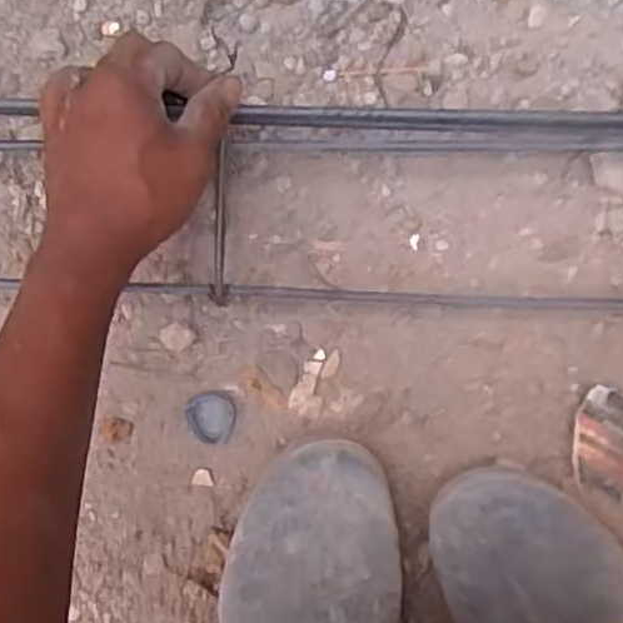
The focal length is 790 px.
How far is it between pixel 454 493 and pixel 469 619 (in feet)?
0.257

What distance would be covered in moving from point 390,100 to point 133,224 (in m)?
0.225

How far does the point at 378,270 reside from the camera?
52.5 cm

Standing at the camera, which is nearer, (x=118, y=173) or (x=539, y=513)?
(x=118, y=173)

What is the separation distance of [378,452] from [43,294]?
267 mm

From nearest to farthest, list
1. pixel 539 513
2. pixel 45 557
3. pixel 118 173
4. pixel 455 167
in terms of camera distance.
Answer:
pixel 45 557
pixel 118 173
pixel 539 513
pixel 455 167

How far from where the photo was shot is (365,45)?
529 millimetres

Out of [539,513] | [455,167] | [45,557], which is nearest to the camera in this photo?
[45,557]

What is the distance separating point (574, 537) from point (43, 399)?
13.23 inches

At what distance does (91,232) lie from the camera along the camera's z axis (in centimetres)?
36.0

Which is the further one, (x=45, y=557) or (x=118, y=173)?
(x=118, y=173)

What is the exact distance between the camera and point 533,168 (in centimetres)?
53.5

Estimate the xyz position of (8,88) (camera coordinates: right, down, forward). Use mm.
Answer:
(-195, -142, 506)

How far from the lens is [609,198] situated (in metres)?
0.532

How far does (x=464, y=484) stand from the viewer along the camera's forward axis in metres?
0.485

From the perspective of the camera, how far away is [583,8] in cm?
54.4

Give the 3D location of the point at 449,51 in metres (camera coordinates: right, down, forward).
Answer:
(0.084, -0.160, 0.537)

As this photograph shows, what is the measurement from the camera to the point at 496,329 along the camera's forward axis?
1.748 ft

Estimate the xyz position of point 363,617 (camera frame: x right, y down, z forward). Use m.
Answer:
(0.031, 0.180, 0.450)

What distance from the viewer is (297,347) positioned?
51.7 cm

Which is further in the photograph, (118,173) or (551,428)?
(551,428)

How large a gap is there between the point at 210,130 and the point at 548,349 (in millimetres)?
264

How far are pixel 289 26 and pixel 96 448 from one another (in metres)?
0.297
